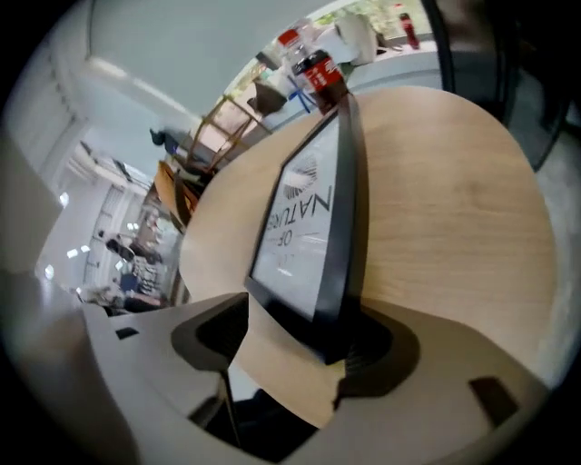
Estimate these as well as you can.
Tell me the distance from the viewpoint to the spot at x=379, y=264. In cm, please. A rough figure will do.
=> 10 cm
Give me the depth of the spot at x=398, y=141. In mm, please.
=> 123 mm
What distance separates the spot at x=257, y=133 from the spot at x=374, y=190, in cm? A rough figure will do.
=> 113 cm
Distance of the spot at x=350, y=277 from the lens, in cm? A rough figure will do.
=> 7 cm
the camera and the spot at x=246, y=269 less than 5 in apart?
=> No
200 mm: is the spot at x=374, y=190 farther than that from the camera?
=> No
